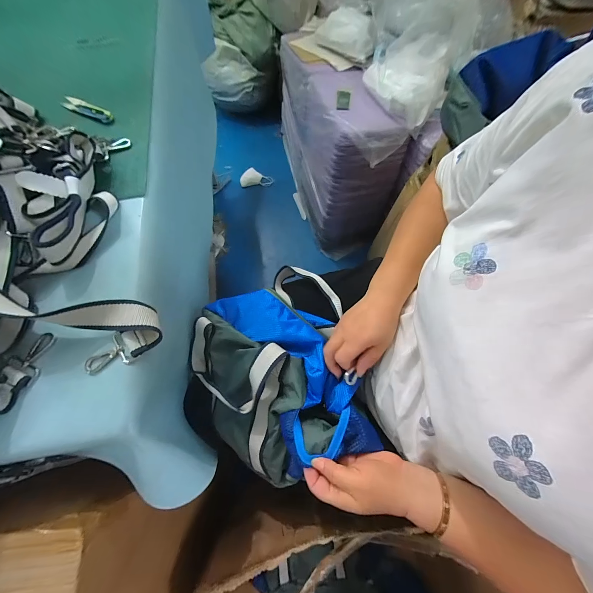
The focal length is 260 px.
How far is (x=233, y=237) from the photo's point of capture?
3.838 ft

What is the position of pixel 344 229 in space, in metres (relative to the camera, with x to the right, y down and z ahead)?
(0.204, -0.283, 1.093)

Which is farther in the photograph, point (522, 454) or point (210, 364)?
point (210, 364)

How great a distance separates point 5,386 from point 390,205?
1093 millimetres

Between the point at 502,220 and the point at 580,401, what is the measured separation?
13.4 centimetres

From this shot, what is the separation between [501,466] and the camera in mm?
187

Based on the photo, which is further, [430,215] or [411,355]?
[430,215]

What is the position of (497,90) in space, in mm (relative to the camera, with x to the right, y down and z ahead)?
(340, -349, 441)

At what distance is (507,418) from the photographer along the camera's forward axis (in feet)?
0.61

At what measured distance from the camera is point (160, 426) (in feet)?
1.21

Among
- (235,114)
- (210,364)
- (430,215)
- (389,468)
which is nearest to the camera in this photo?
(389,468)

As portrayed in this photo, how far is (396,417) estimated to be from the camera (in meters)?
0.34

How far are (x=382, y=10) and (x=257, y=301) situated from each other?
1.04 metres

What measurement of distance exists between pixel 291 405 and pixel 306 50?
120.2 cm

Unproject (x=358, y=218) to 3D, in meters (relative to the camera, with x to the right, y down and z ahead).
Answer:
(0.249, -0.314, 1.048)

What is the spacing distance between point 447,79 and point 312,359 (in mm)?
942

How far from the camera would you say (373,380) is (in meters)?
0.39

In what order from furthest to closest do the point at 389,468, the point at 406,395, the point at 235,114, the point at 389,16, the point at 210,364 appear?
the point at 235,114 → the point at 389,16 → the point at 210,364 → the point at 406,395 → the point at 389,468

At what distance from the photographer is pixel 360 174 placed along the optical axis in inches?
34.76

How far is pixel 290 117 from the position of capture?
1099 millimetres

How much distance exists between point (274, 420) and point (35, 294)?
0.37 meters

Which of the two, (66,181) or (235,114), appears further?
(235,114)

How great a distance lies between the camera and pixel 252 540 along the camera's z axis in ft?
1.54
